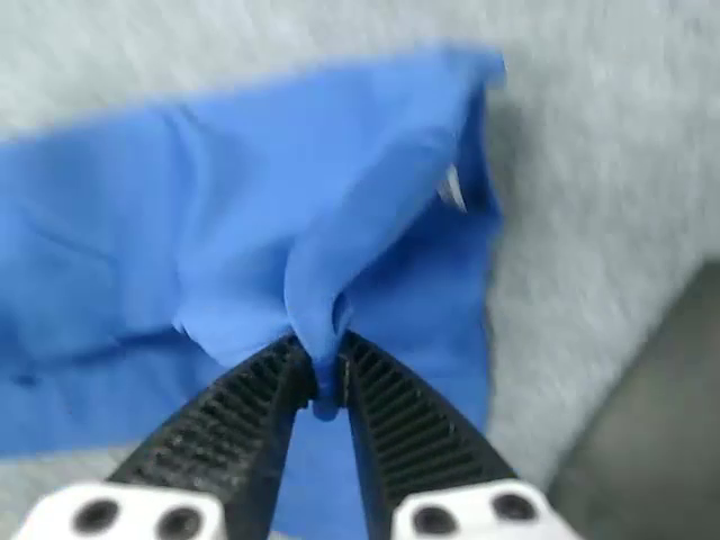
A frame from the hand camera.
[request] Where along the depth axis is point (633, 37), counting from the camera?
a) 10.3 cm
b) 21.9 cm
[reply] b
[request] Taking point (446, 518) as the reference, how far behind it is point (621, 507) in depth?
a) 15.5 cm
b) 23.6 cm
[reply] a
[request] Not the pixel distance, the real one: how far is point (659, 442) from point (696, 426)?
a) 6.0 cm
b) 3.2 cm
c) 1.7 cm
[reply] c
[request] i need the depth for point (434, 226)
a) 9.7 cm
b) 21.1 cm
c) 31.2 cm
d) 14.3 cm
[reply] b
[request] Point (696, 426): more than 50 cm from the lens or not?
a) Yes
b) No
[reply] b
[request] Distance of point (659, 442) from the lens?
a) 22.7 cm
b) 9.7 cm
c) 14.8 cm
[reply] a
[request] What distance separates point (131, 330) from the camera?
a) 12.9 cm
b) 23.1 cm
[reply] b
